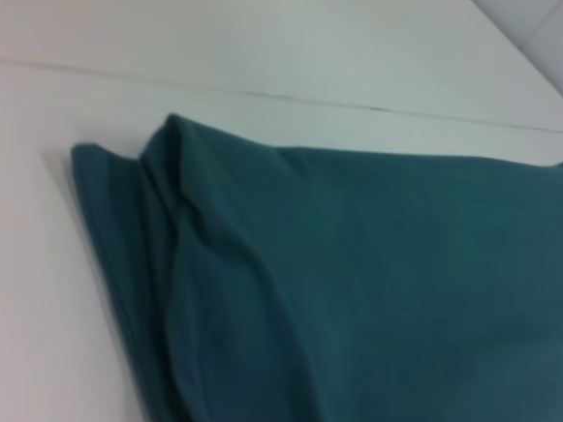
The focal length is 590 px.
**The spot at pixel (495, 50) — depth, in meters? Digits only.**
0.868

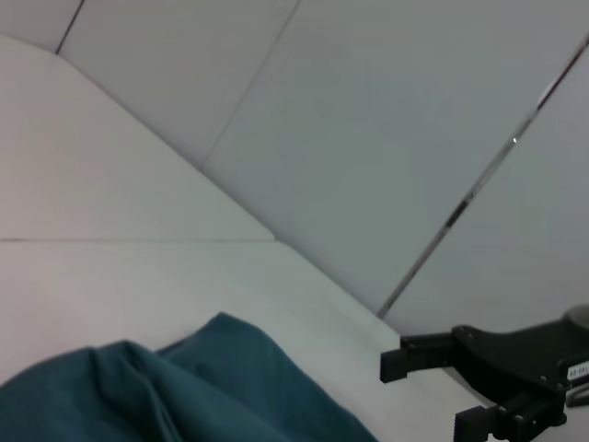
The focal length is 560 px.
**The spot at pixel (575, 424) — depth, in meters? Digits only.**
0.721

